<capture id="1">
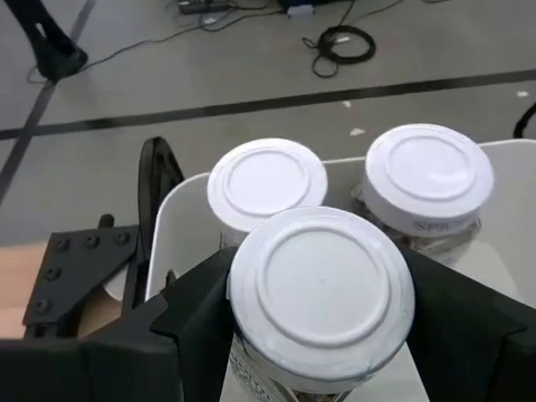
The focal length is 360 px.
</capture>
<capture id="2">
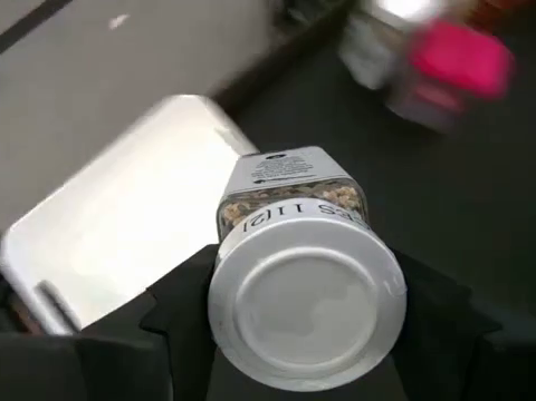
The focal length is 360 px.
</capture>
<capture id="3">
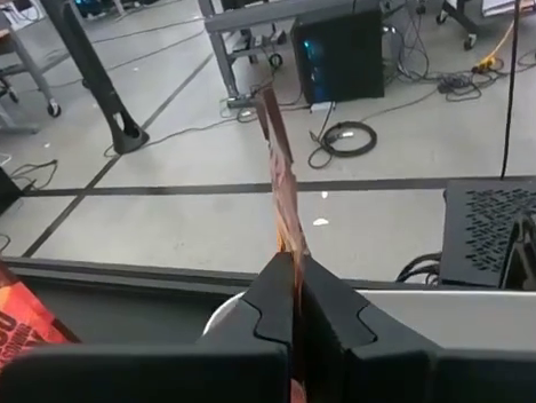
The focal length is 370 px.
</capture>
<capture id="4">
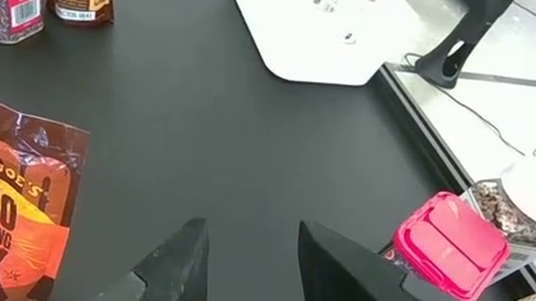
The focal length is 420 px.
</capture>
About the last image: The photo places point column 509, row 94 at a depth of 268 cm.
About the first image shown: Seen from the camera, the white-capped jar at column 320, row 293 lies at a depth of 9 cm.
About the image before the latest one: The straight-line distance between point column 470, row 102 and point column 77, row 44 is 220 cm.
